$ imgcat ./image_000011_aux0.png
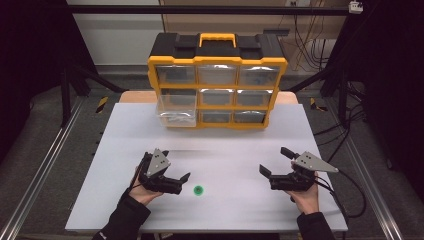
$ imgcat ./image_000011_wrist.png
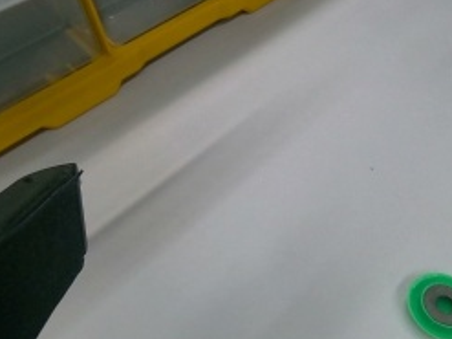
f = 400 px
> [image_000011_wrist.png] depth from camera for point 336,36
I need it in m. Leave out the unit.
0.307
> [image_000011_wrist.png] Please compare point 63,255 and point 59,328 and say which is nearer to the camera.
point 63,255
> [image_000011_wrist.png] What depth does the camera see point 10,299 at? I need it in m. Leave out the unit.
0.066
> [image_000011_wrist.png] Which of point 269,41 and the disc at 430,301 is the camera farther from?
point 269,41
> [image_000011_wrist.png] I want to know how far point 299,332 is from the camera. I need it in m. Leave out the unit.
0.174
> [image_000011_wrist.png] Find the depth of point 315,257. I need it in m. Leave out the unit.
0.194
